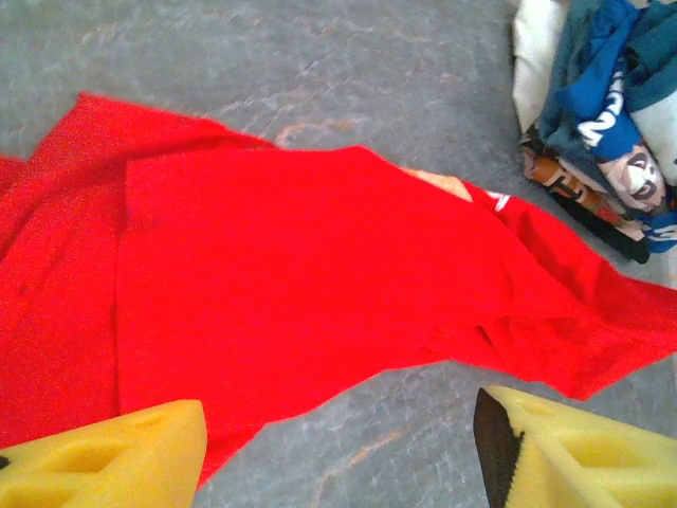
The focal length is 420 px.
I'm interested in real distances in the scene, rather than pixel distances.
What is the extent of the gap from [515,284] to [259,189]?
0.811 ft

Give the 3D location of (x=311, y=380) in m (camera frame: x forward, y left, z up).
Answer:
(0.280, 0.015, -0.084)

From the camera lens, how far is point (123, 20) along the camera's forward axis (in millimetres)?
280

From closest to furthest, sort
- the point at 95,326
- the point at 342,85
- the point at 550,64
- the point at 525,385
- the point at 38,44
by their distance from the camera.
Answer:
the point at 95,326 < the point at 38,44 < the point at 342,85 < the point at 525,385 < the point at 550,64

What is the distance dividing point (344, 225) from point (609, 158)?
29.5 cm

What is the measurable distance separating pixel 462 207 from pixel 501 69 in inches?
9.94

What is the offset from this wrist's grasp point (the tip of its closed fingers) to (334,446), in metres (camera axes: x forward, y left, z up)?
(0.220, 0.000, -0.110)

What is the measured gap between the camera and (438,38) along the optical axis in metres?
0.448

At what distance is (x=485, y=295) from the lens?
1.184 ft

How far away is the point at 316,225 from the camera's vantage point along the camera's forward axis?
0.946 ft

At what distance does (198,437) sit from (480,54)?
519 mm

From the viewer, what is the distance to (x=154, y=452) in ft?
0.231

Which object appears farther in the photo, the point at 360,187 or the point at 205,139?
the point at 360,187

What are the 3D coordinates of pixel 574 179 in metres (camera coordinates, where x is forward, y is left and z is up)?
(0.475, -0.278, 0.087)

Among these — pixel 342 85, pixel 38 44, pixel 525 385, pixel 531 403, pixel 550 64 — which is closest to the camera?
pixel 531 403

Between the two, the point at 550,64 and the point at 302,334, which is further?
the point at 550,64

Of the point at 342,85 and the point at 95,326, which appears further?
the point at 342,85

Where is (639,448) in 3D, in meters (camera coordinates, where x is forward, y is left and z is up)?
(0.065, -0.048, -0.030)

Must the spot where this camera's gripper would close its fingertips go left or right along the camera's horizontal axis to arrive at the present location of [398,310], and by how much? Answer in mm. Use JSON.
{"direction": "right", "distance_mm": 47}

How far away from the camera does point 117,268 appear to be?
23.3 centimetres

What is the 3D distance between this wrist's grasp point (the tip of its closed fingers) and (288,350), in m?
0.183

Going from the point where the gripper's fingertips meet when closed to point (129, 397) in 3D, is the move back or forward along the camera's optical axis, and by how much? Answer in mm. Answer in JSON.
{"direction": "forward", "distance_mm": 132}

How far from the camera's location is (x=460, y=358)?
1.247 ft

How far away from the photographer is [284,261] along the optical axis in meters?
0.276

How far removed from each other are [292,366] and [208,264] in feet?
0.281

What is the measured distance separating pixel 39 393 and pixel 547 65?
1.876 feet

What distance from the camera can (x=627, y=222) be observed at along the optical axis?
0.523 metres
